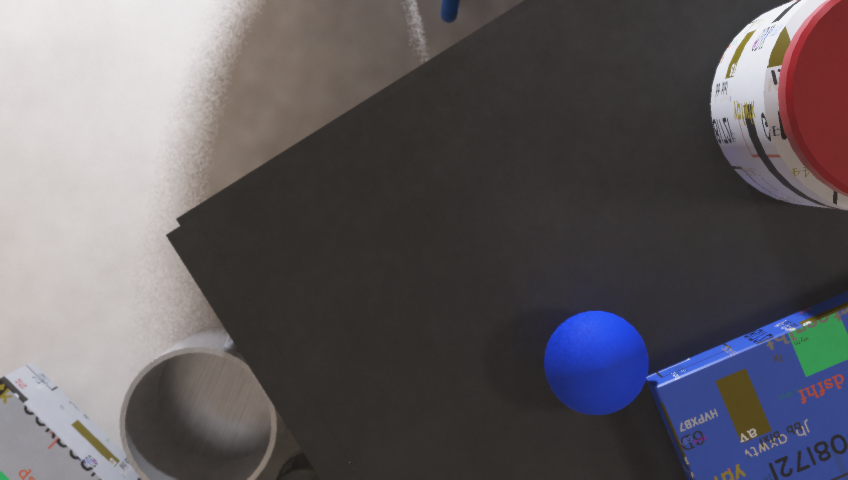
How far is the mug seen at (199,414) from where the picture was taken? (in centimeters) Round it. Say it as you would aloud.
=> Ninety-two centimetres.
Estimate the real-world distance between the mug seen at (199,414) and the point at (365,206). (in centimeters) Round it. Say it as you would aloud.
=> Thirty-three centimetres.
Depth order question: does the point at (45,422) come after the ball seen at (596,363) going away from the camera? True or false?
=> True.
